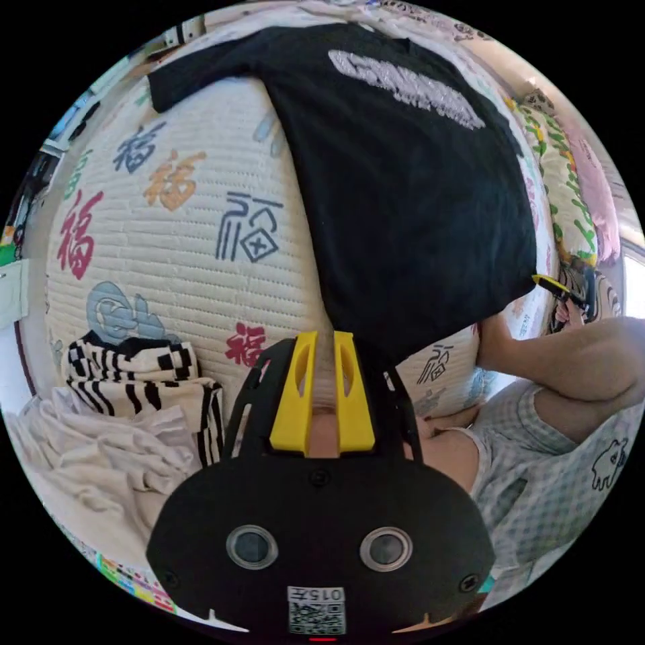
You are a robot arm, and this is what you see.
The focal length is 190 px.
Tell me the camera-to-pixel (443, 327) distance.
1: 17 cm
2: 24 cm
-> 2
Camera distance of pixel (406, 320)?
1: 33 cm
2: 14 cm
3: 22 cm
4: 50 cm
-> 3
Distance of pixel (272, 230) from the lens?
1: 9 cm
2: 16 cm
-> 2
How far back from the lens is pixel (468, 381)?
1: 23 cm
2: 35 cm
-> 2
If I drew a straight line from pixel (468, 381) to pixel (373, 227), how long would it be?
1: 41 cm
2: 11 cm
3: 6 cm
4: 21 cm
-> 1
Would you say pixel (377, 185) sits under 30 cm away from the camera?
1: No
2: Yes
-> 2
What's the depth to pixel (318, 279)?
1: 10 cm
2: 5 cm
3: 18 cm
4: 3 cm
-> 3
